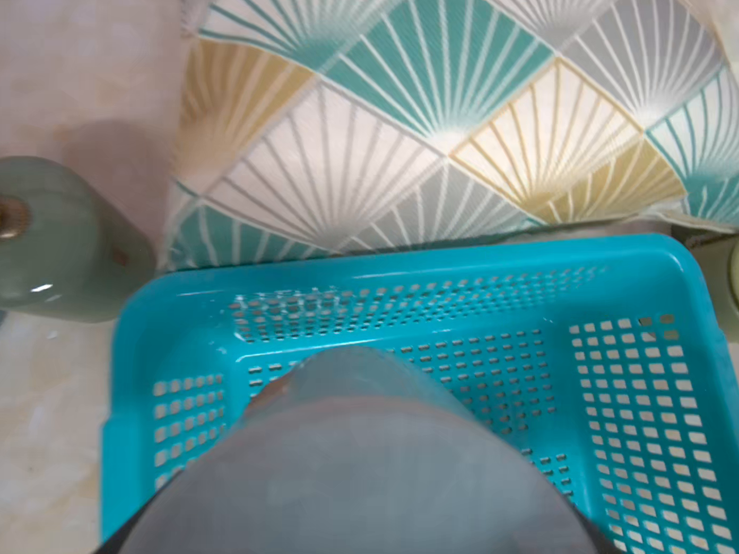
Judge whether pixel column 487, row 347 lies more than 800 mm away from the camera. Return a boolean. False
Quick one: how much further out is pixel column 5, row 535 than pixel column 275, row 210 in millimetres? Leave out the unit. 46
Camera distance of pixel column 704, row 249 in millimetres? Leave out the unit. 306
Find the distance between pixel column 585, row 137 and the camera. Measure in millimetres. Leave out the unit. 207
